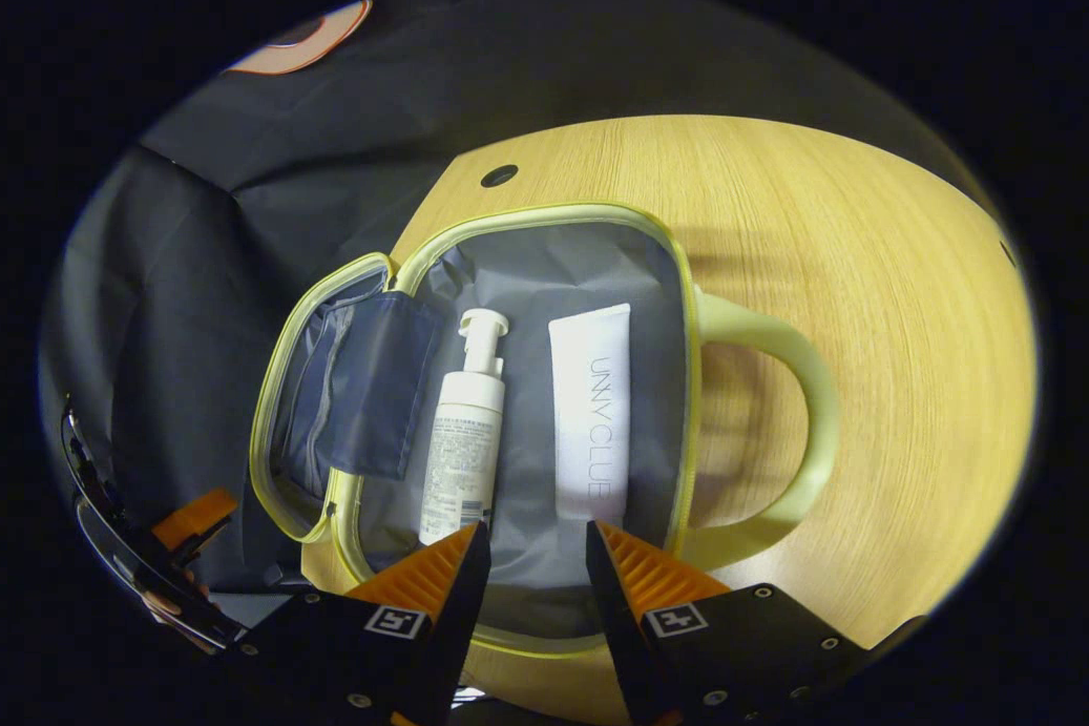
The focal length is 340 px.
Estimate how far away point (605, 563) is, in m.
0.10
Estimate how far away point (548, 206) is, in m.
0.20
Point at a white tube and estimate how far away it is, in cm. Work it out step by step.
Pixel: (591, 335)
Edge pixels: (556, 428), (628, 428)
Size in pixels = 628 - 556 = 72 px
Physical size ≈ 4.5 cm
Distance from the camera = focal length * physical size / size in pixels = 340 * 4.5 / 72 = 21.2 cm
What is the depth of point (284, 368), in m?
0.33
